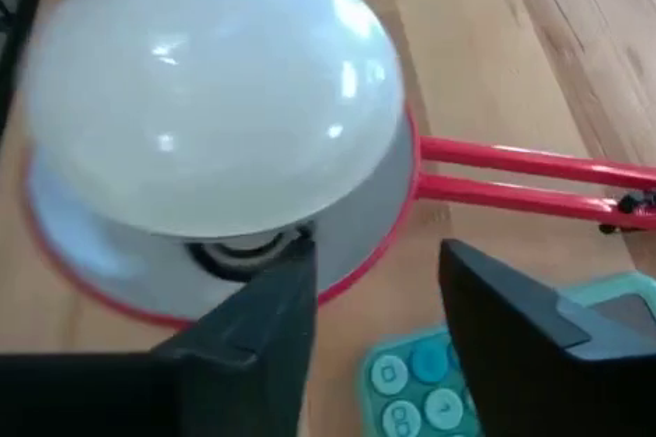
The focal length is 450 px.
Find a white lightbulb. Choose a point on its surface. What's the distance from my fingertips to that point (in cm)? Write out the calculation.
Where the fingertips would meet: at (392, 264), depth ≈ 10.9 cm
White lightbulb: at (217, 110), depth ≈ 10.6 cm
Ahead = object depth − fingertip depth = 10.6 − 10.9 = -0.3 cm
Right of the fingertips ≈ -4.1 cm
Down from the fingertips ≈ -3.6 cm
Straight-line distance = √(ahead² + right² + down²) = √((-0.3)² + (-4.1)² + (-3.6)²) = 5.5 cm
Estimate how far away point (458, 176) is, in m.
0.279
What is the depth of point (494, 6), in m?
0.344
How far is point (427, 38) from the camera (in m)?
0.334
